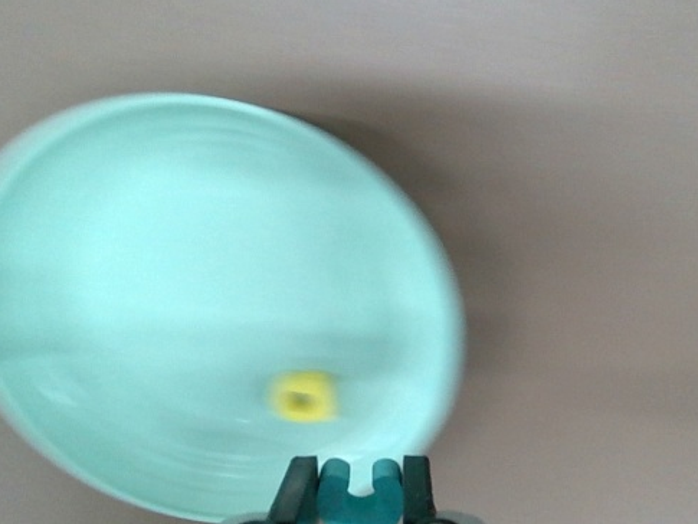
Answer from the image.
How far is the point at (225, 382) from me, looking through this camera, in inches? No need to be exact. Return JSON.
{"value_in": 10}
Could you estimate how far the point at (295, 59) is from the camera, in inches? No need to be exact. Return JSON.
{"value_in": 8}
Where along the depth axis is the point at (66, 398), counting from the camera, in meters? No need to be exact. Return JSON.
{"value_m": 0.26}
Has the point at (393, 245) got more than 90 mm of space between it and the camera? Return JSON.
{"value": true}
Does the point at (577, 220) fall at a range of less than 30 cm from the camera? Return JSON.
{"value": true}
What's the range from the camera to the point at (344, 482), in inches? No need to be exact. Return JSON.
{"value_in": 6}
